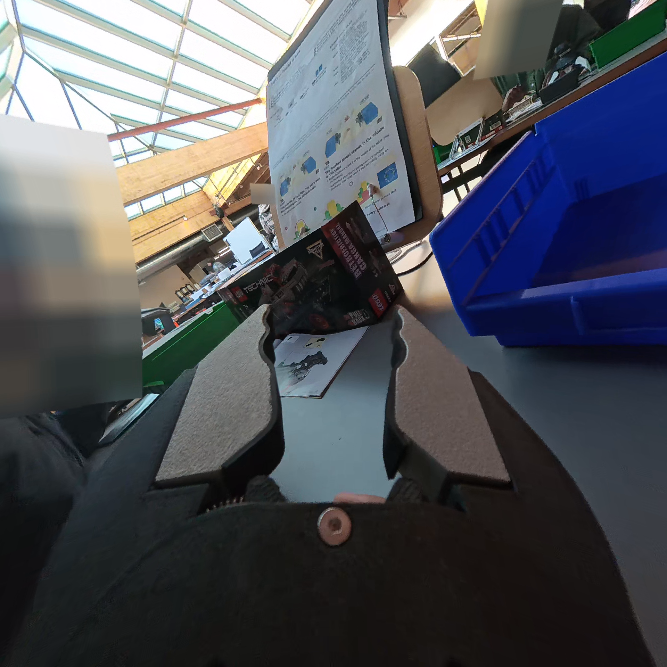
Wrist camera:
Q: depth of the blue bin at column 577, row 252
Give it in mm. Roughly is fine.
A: 254
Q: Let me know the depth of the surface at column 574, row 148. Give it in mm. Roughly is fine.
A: 309
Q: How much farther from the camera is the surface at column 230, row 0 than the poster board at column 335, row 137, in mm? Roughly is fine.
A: 4296
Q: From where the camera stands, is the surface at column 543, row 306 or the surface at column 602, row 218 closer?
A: surface at column 543, row 306
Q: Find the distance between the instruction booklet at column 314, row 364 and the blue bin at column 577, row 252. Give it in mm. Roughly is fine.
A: 297
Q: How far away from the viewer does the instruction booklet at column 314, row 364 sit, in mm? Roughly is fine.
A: 372
